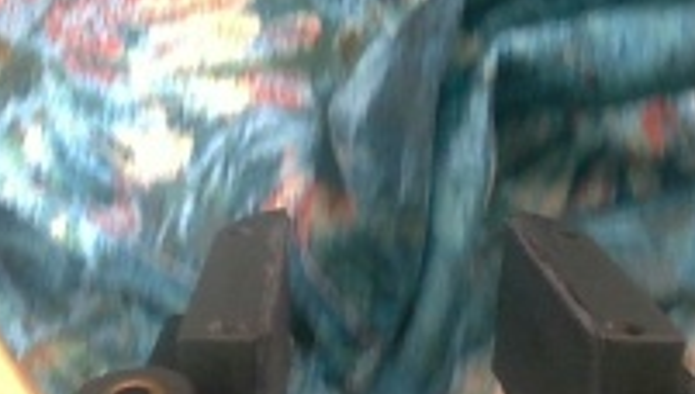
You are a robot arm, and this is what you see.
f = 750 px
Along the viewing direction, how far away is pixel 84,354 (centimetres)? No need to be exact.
16cm.
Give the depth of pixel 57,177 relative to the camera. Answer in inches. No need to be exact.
7in.
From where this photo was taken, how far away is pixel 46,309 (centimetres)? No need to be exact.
17cm.
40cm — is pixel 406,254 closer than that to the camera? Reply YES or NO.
YES.
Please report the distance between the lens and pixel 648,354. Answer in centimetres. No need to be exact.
7cm.
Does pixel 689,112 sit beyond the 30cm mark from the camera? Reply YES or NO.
NO.
